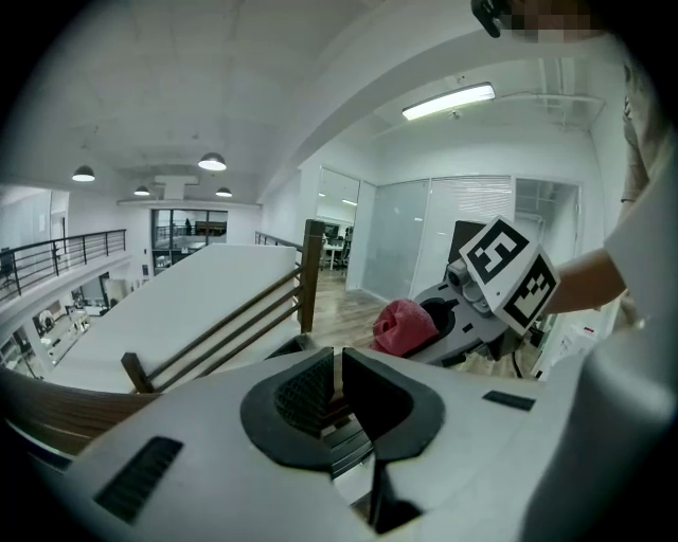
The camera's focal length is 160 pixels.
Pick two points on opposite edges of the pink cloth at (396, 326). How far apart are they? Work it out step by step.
Actual span ≈ 6.0 cm
Opposite edges: (385, 307), (411, 350)
Span in the image = √((411 - 385)² + (350 - 307)²) = 50 px
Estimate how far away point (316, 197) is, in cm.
266.3
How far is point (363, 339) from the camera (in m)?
1.943
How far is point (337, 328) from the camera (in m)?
2.108
